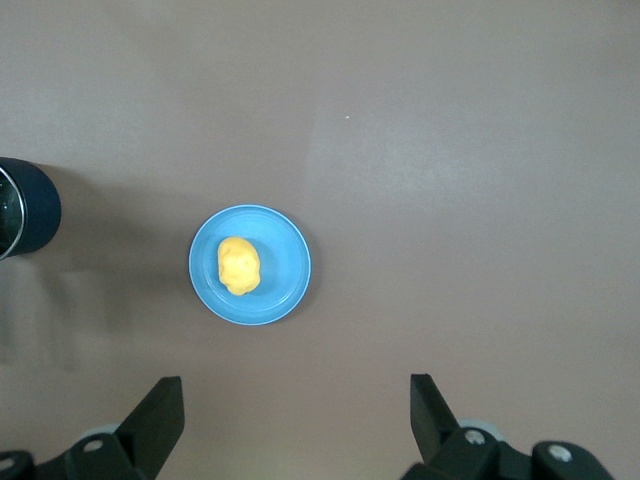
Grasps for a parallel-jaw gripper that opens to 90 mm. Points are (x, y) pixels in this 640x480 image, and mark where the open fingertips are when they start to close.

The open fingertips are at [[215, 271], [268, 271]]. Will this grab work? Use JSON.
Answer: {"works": true}

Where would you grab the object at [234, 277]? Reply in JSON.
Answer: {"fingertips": [[215, 265], [267, 263]]}

